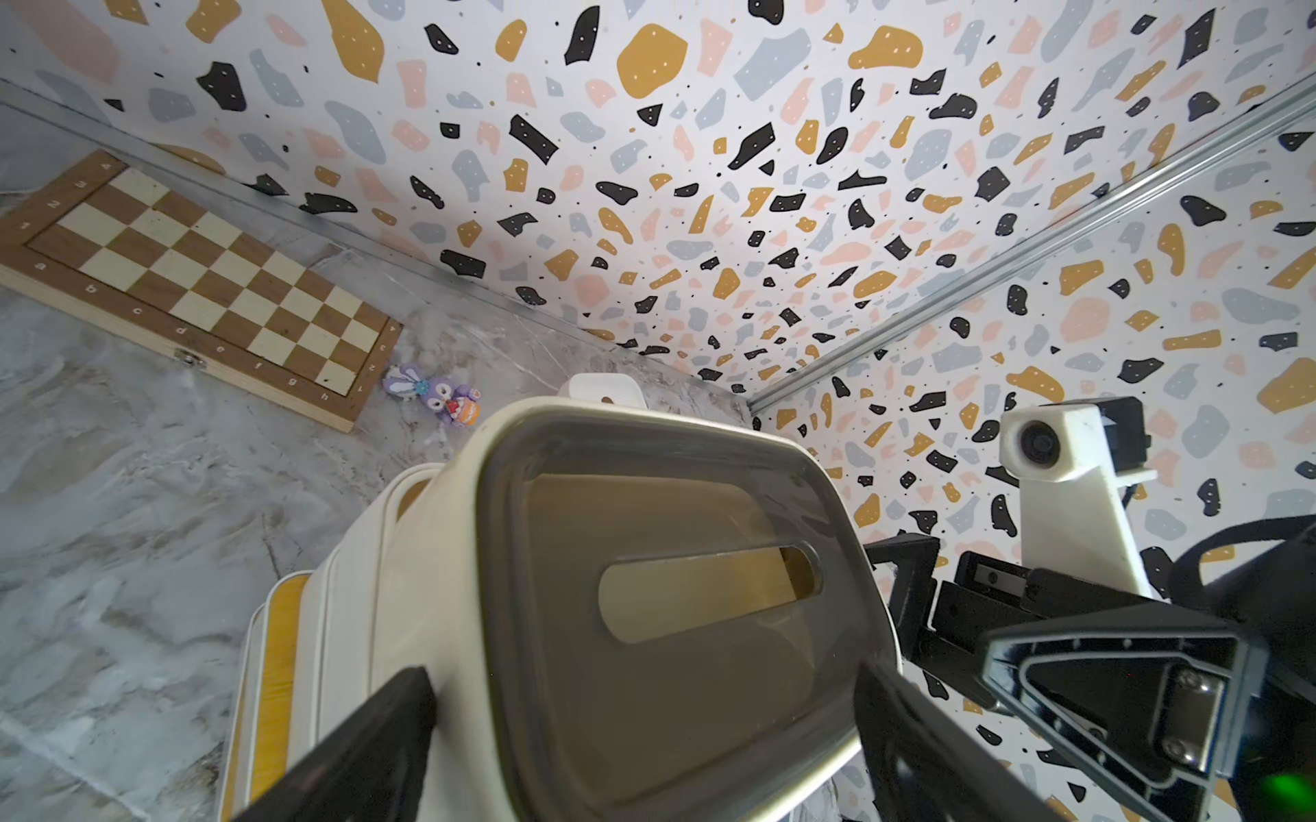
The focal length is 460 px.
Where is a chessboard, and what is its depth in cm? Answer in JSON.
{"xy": [112, 246], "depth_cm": 34.7}
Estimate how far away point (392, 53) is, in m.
0.398
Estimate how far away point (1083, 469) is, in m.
0.199
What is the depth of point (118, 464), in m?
0.330
